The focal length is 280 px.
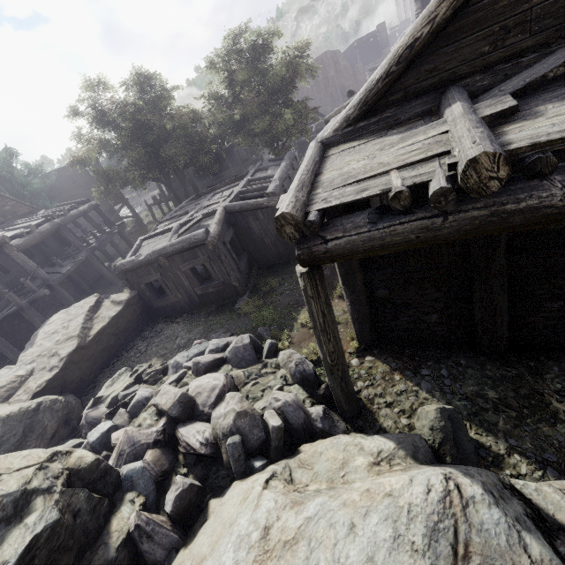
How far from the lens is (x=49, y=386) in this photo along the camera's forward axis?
853 cm

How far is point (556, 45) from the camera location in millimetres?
3582

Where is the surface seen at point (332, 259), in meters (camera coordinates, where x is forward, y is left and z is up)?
(3.84, -0.68, 0.32)

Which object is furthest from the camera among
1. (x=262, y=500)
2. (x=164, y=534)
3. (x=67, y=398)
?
(x=67, y=398)

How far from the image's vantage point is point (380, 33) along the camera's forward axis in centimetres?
5241

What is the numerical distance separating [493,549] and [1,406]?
1112 centimetres

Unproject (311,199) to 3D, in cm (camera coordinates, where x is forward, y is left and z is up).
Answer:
(405, -41, 118)

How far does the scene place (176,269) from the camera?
1137 centimetres

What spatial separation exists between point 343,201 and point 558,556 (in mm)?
4118

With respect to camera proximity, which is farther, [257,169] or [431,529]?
[257,169]

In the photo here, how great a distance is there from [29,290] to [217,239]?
9.77 meters

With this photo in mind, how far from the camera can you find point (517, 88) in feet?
11.3

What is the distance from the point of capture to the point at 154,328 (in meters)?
12.1

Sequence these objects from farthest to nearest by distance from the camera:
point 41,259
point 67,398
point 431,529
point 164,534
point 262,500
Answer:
point 41,259 > point 67,398 > point 164,534 > point 262,500 > point 431,529

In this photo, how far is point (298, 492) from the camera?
3.97 metres

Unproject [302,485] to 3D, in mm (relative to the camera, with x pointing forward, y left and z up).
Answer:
(4211, -296, -3033)

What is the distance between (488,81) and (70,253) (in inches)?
797

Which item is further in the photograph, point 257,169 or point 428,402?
point 257,169

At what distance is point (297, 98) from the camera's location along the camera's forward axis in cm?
5850

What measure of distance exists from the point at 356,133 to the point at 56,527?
23.8ft

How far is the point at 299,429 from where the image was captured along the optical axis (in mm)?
5430

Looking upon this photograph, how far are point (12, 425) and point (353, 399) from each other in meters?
8.31

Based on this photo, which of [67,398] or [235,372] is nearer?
[235,372]
